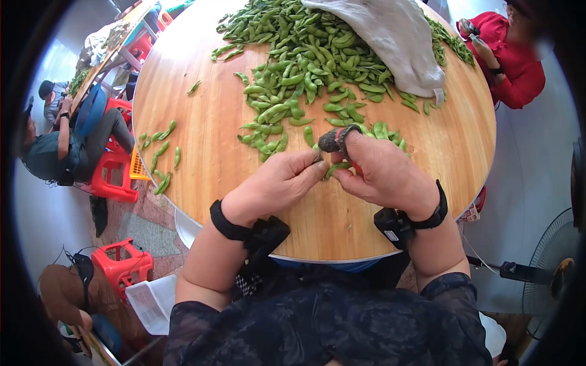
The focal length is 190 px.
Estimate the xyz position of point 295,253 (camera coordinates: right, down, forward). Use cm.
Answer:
(-0.7, 10.6, 27.8)

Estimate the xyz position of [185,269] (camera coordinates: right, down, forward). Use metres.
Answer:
(-0.183, 0.134, 0.235)

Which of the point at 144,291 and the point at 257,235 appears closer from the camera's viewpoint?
the point at 257,235

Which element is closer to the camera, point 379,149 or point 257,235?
point 379,149

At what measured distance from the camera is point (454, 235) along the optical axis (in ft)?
0.653

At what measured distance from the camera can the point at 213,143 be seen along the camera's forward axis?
30.1 centimetres

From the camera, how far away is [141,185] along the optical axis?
1086 millimetres

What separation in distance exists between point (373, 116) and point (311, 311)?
0.331m

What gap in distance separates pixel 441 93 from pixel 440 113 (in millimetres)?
45

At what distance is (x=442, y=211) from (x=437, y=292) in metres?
0.134

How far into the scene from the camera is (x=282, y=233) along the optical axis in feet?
0.813

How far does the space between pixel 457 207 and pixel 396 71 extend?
29.1 centimetres

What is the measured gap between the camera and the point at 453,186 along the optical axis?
0.285 m

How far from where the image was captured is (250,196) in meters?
0.203

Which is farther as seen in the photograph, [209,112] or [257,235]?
[209,112]

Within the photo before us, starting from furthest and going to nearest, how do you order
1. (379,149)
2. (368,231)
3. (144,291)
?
1. (144,291)
2. (368,231)
3. (379,149)

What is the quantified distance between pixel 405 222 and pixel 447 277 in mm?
139

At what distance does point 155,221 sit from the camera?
1060 mm

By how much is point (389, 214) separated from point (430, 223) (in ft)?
0.197

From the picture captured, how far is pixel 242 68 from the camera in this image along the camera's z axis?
320mm

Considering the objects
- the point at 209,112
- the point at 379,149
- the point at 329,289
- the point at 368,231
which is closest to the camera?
the point at 379,149

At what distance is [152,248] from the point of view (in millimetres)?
1028

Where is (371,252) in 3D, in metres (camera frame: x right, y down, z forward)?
(0.116, 0.111, 0.275)
